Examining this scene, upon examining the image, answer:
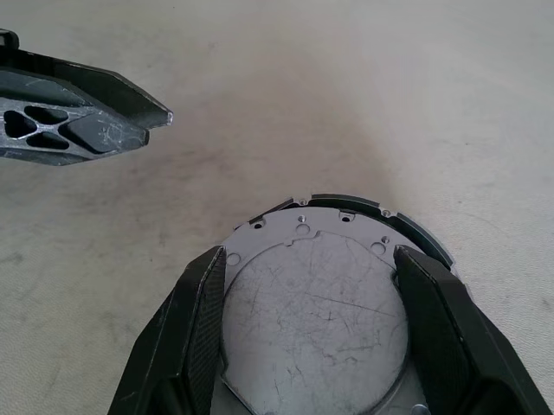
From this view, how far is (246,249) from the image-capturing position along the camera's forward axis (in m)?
0.11

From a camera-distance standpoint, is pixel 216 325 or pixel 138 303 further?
pixel 138 303

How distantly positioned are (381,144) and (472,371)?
0.13 meters

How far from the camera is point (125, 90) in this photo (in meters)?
0.13

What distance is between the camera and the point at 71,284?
0.14 m

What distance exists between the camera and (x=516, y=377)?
2.34 inches

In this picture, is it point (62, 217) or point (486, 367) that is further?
point (62, 217)

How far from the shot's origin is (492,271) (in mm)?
127

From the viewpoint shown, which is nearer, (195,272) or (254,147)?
(195,272)

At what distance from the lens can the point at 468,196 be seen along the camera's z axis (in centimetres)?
15.0

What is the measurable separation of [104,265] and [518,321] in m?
0.16

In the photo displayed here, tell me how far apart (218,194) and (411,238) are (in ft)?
0.28

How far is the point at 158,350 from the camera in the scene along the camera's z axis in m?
0.07

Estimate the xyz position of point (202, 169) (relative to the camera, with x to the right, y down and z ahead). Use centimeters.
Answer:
(-3.5, -1.8, 17.0)

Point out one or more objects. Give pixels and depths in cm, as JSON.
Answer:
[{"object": "lid", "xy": [315, 311], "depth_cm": 9.2}]

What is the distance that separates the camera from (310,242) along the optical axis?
0.344ft

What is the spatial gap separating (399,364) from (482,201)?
0.324ft

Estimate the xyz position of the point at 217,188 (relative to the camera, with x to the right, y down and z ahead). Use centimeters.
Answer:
(-2.6, -0.7, 16.1)
